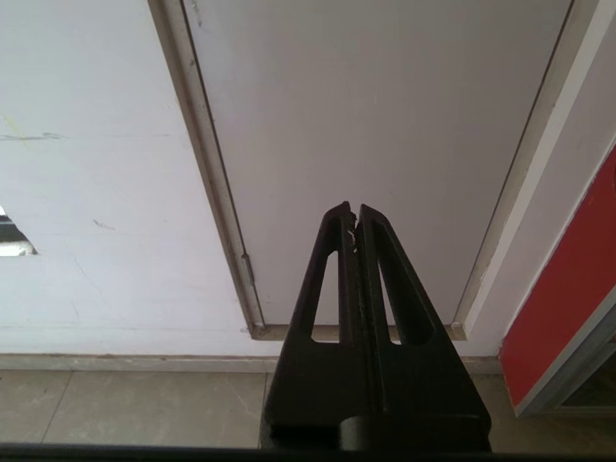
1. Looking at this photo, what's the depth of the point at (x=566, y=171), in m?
0.692 m
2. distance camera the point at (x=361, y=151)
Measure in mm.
732 mm
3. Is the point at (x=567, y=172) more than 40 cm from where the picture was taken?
yes
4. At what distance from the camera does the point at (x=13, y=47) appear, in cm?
61.1 cm
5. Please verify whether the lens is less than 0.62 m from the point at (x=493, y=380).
no
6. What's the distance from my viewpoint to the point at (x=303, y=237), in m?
0.887 m
